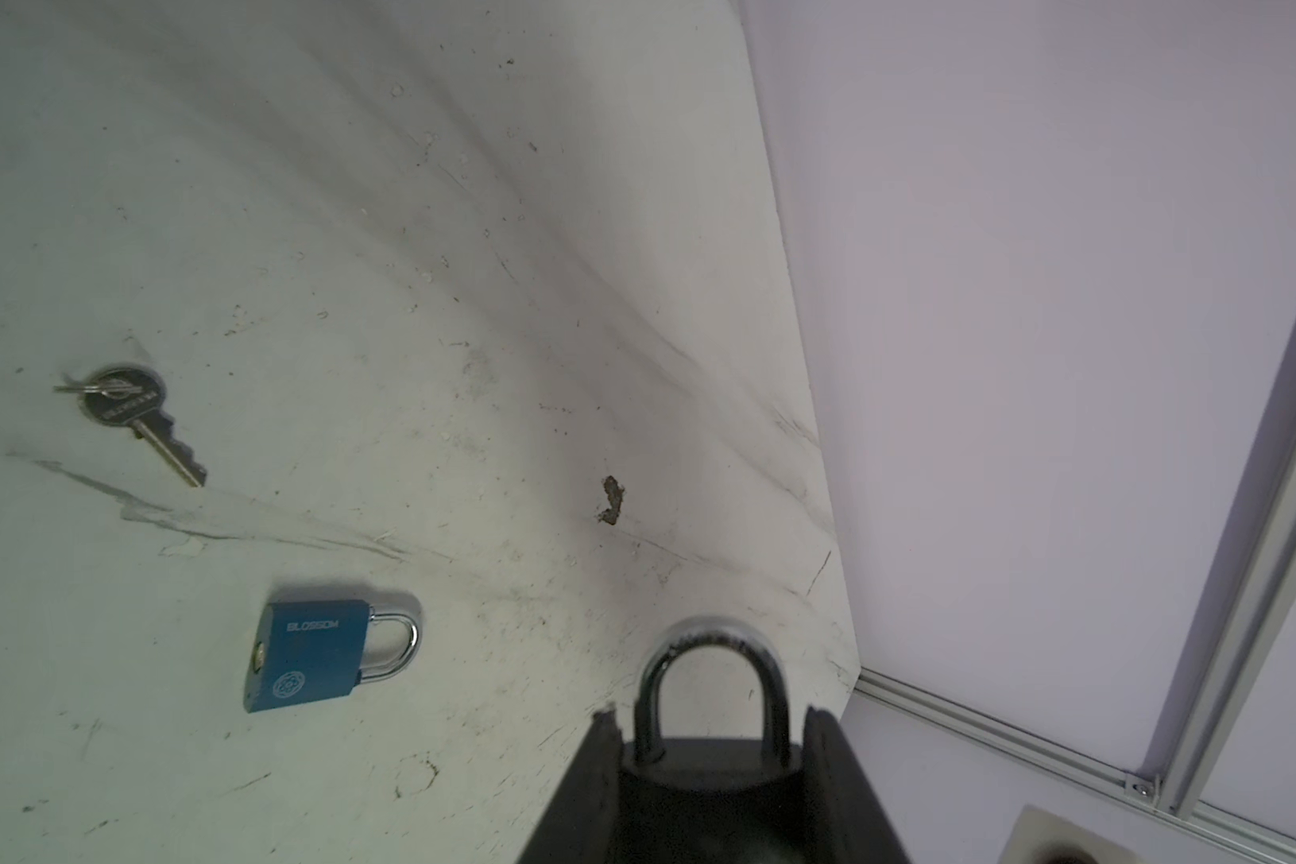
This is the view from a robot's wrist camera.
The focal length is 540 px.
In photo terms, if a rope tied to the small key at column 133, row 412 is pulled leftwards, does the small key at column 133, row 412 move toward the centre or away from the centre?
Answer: Away from the centre
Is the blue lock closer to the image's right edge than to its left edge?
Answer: No
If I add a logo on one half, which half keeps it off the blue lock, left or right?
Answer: Right
